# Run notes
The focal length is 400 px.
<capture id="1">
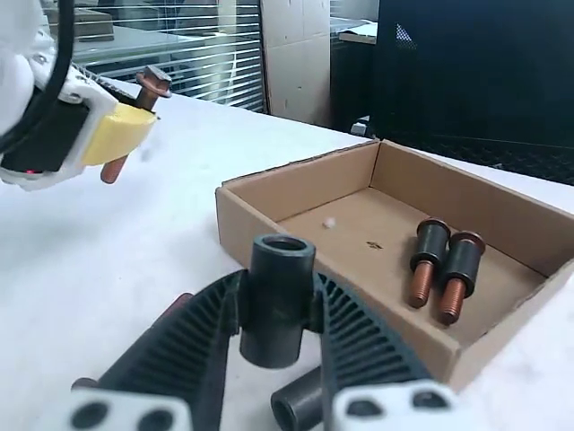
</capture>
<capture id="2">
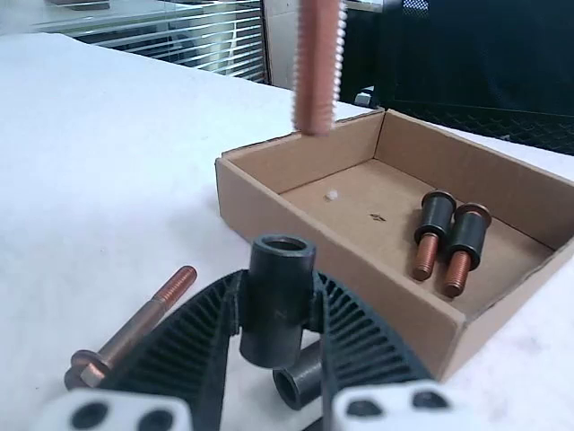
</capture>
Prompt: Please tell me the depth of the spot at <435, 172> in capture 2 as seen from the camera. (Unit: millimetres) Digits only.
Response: 277

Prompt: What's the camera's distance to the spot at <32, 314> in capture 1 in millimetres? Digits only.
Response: 212

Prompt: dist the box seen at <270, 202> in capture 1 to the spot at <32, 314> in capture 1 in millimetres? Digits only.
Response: 144

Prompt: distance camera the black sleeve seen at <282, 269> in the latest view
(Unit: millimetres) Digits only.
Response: 108

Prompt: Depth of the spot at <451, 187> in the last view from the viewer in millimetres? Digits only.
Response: 271

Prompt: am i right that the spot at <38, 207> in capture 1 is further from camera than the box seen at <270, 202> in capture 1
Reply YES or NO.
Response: YES

